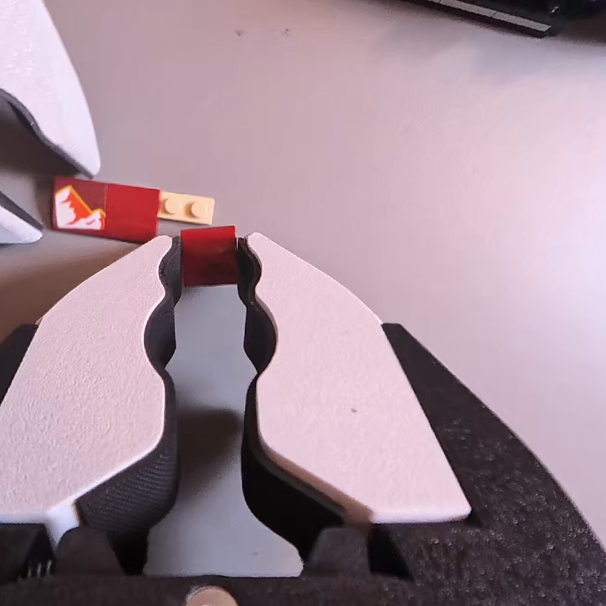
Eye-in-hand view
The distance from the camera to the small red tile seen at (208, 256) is 13.9 centimeters.
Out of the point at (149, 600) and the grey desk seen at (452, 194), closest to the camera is the point at (149, 600).
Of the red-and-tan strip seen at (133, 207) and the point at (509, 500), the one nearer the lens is the point at (509, 500).
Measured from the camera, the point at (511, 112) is 16.1 centimeters away.
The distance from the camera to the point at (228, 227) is 14.1 centimeters.
